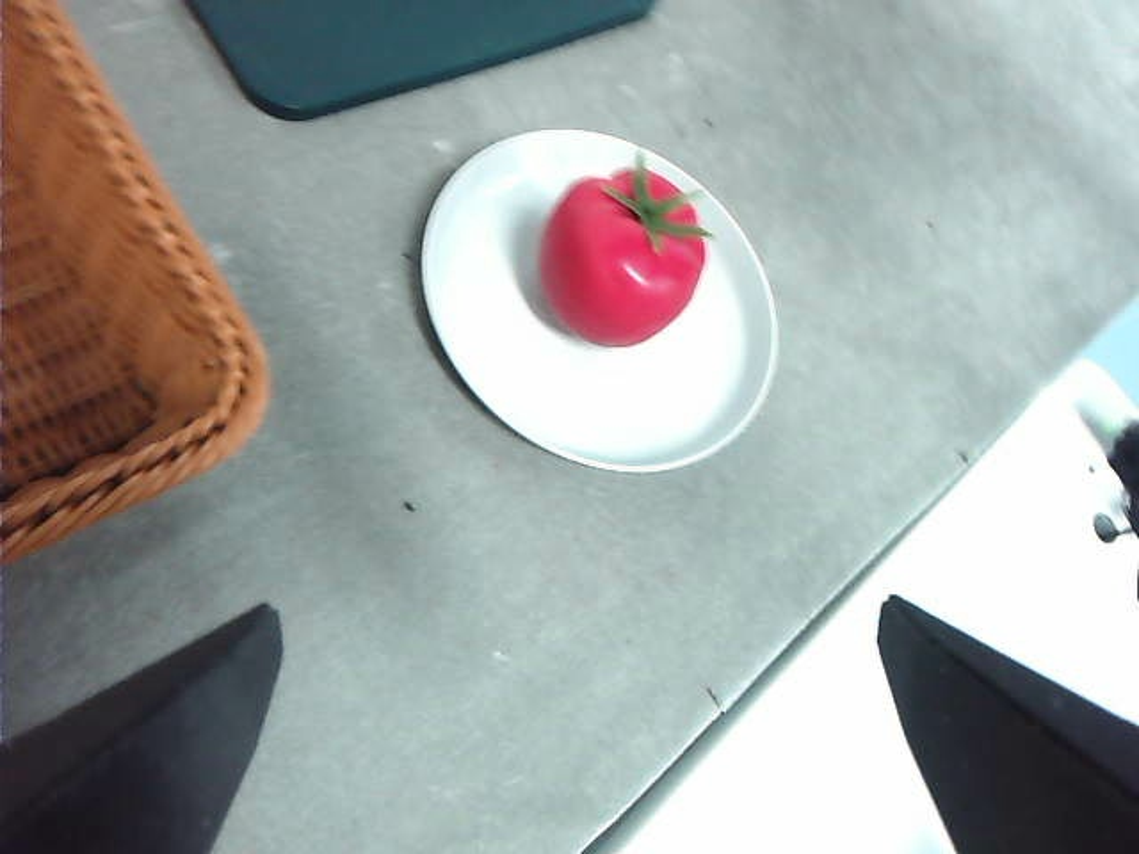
Query: Based on real dimensions, which is larger, the tomato near <623, 241> or the plate near <659, 404>?
Result: the plate
Query: What horizontal direction, left or right, takes the basket near <132, 369> to the tomato near <623, 241> in this picture?
Result: right
Query: In the camera's frame, what displacement brings the plate near <659, 404> to where the basket near <132, 369> is? Give left/right, up/down and forward/back. A rough figure will do.
Result: 211 mm left, then 11 mm up, then 93 mm back
Query: In this photo, which way must the plate near <659, 404> travel vertically to reach the tomato near <623, 241>: up or down?
Result: up
